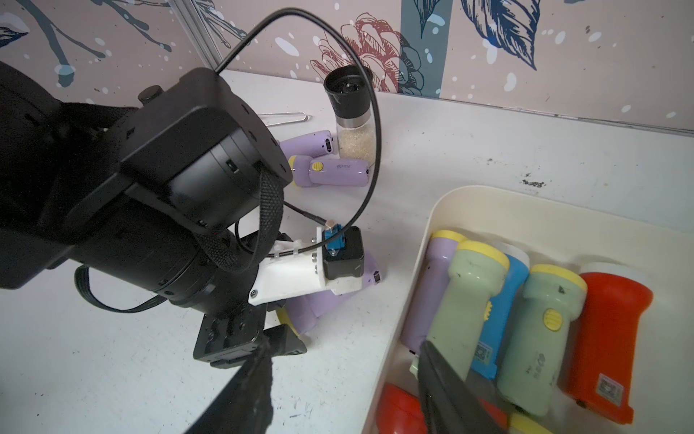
[request] Is the cream-white tray near 563,221 rightward of where the gripper currently is?
A: No
B: Yes
[reply] B: Yes
[request] Figure out the distance from the fingertips to the black-capped grinder jar near 350,116.
A: 19.0 cm
B: 28.3 cm
C: 12.7 cm
[reply] B: 28.3 cm
[request] Distance from the jaw tips to the cream-white tray near 563,221 along the approach axis?
A: 15.0 cm
B: 25.2 cm
[reply] A: 15.0 cm
